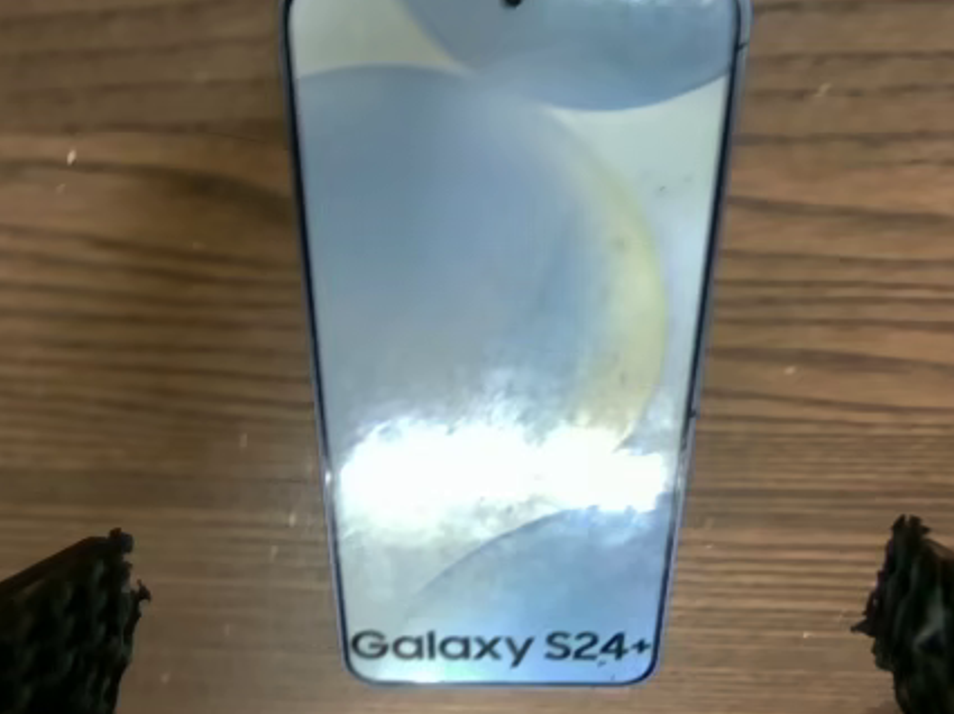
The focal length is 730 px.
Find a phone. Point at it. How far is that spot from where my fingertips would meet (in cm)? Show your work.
Where the fingertips would meet: pixel (475, 581), depth ≈ 9.5 cm
Phone: pixel (512, 88), depth ≈ 12.1 cm
Forward = object depth - fingertip depth = 12.1 - 9.5 = 2.6 cm
Right of the fingertips ≈ 0.6 cm
Down from the fingertips ≈ -7.2 cm
Distance = √(forward² + right² + down²) = √(2.6² + 0.6² + (-7.2)²) = 7.7 cm
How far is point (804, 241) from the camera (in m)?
0.140
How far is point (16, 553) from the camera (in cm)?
16.8
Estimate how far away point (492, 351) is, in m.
0.140
